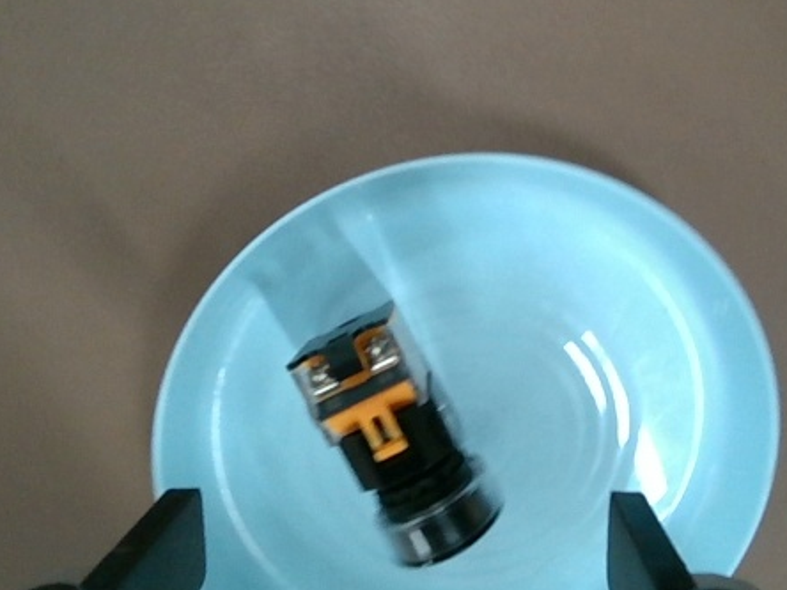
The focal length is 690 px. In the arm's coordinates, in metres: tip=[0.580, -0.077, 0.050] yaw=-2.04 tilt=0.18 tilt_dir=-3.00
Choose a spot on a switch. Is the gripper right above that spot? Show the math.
Switch: pixel (387, 434)
Spot straight below the gripper: (402, 488)
Gap right in the image ≈ -0.004 m
Gap up in the image ≈ 0.015 m
Image right, in the arm's axes = (cos(yaw), sin(yaw)) = (cos(-2.04), sin(-2.04)) = (-0.452, -0.892)
Image up, in the arm's axes = (-sin(yaw), cos(yaw)) = (0.892, -0.452)
Move = gap right × image right + gap up × image up = -0.004 × (-0.452, -0.892) + 0.015 × (0.892, -0.452) = (0.015, -0.003) m
Goal = tip + move = (0.580, -0.077) + (0.015, -0.003) = (0.595, -0.080) m
Distance to move = √(0.015² + (-0.003)²) = 0.015 m
Lined up (within 0.02 m)? 0.015 < 0.02, so yes
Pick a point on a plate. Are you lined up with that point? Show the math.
Plate: pixel (674, 298)
Spot straight below the gripper: (402, 488)
Gap right in the image ≈ 0.085 m
Gap up in the image ≈ 0.041 m
Image right, in the arm's axes = (cos(yaw), sin(yaw)) = (cos(-2.04), sin(-2.04)) = (-0.452, -0.892)
Image up, in the arm's axes = (-sin(yaw), cos(yaw)) = (0.892, -0.452)
Move = gap right × image right + gap up × image up = 0.085 × (-0.452, -0.892) + 0.041 × (0.892, -0.452) = (-0.002, -0.094) m
Goal = tip + move = (0.580, -0.077) + (-0.002, -0.094) = (0.578, -0.171) m
Distance to move = √((-0.002)² + (-0.094)²) = 0.094 m
Lined up (within 0.02 m)? 0.094 ≥ 0.02, so no
